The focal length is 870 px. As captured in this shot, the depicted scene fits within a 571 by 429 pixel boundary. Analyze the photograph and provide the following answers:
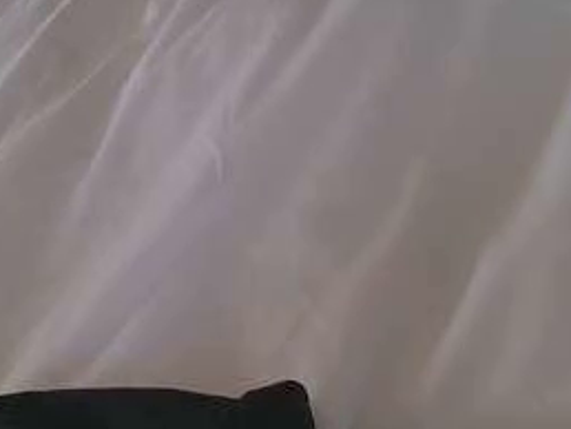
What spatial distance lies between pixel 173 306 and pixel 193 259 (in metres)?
0.02

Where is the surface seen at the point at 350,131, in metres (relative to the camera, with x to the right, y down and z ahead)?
(0.025, -0.032, 0.345)

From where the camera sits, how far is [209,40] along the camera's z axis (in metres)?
0.49

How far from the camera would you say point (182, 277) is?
0.32 m

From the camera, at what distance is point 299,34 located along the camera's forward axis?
0.43 m

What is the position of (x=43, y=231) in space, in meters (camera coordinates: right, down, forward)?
(-0.116, 0.008, 0.409)

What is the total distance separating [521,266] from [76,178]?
26.5cm

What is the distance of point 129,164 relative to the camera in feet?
1.38

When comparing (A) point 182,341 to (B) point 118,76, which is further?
(B) point 118,76

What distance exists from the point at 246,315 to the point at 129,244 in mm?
88

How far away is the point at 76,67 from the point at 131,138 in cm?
17.7

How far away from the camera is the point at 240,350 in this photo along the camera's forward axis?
0.893 feet

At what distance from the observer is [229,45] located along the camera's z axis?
466mm

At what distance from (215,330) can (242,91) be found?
15.8 centimetres

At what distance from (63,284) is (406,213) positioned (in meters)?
0.15

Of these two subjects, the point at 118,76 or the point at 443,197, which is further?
the point at 118,76

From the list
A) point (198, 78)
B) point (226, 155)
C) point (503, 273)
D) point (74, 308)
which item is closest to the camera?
point (503, 273)

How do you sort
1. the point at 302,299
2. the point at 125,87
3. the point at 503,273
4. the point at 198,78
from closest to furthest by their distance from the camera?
the point at 503,273 → the point at 302,299 → the point at 198,78 → the point at 125,87

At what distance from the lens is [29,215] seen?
43.1cm

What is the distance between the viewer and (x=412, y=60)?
366mm

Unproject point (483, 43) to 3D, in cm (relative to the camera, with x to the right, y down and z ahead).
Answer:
(7.7, -6.7, 35.4)

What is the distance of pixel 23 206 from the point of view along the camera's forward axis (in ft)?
1.46

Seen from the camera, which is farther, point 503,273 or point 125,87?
point 125,87
